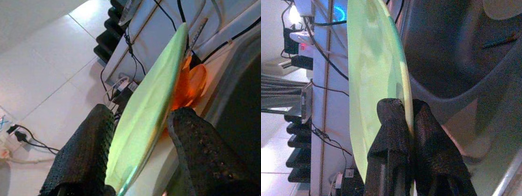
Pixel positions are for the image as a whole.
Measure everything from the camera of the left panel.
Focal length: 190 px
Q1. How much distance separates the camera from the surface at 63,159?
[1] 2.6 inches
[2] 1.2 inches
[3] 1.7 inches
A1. 1

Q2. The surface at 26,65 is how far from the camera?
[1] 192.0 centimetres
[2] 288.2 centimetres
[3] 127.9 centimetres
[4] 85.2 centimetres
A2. 4

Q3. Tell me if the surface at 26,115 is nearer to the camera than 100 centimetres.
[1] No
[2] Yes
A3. 2

